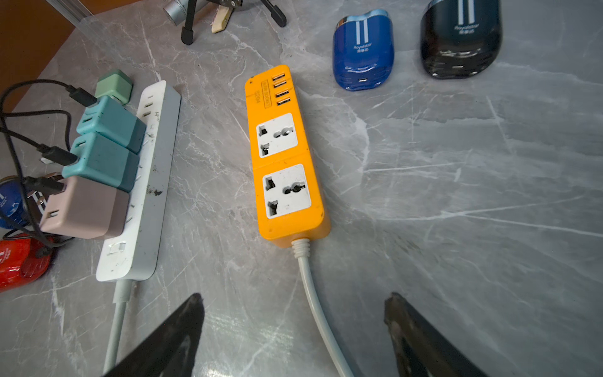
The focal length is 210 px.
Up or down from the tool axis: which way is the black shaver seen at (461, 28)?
To aim directly at the black shaver seen at (461, 28), the end effector must shift, in its own frame, up.
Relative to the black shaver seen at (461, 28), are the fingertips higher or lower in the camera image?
The fingertips are lower in the camera image.
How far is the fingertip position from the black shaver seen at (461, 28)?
The gap between the jaw tips and the black shaver seen at (461, 28) is about 222 millimetres.
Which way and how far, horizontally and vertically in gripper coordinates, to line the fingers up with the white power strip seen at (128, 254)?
To line the gripper up with the white power strip seen at (128, 254) in its own frame, it should move 146 millimetres to the left and 45 millimetres down.
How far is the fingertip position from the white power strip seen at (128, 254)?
The gap between the jaw tips and the white power strip seen at (128, 254) is about 170 millimetres.
